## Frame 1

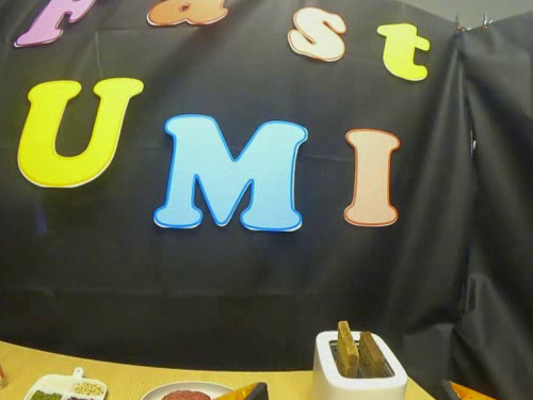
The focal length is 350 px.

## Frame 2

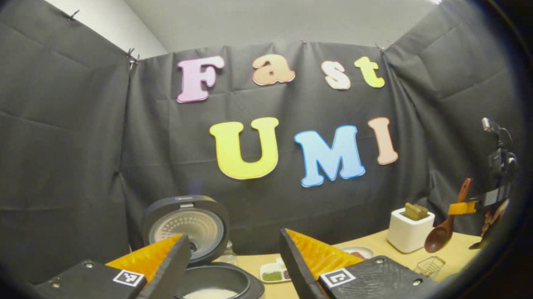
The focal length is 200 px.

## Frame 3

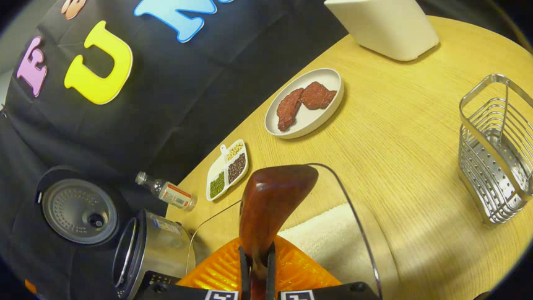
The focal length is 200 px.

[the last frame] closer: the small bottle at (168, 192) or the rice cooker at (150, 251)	rice cooker
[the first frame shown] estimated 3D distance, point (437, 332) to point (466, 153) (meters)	0.68
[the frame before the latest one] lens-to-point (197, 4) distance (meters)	1.97
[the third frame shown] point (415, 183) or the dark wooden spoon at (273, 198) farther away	point (415, 183)
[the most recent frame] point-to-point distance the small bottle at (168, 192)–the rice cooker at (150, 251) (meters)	0.26
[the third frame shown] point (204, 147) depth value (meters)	0.75
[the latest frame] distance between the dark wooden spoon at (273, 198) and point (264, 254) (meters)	0.05
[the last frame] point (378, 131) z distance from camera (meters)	0.25
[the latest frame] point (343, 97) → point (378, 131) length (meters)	0.13
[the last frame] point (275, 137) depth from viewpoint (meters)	0.44
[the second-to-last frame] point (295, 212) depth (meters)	0.93
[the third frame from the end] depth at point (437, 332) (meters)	0.85
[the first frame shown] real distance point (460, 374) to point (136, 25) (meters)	1.54
